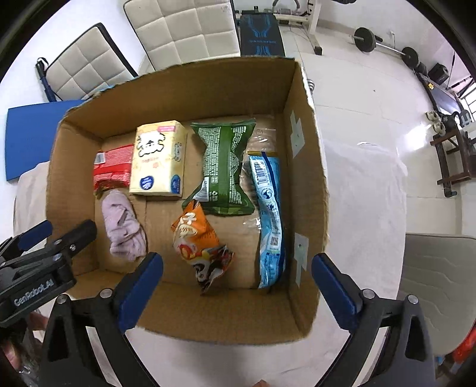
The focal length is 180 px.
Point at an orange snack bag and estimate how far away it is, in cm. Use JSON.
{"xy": [198, 238], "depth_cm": 18.4}
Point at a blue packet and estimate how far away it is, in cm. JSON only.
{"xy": [269, 214], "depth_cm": 19.9}
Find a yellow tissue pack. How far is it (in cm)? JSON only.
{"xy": [159, 159], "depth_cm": 19.8}
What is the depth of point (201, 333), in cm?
12.4
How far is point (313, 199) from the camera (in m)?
0.138
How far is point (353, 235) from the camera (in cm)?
21.4
